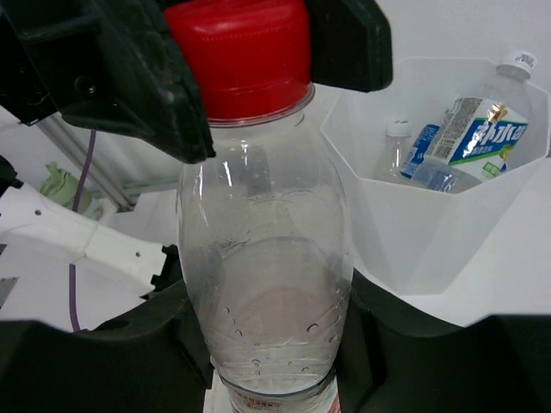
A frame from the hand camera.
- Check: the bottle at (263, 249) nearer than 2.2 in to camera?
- No
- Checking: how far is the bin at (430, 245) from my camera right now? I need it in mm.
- Roughly 362 mm
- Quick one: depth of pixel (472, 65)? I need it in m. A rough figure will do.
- Roughly 0.39 m
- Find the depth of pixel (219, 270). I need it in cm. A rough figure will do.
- Roughly 9 cm
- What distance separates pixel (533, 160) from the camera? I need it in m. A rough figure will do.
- Roughly 0.31 m
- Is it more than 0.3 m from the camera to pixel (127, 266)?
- Yes
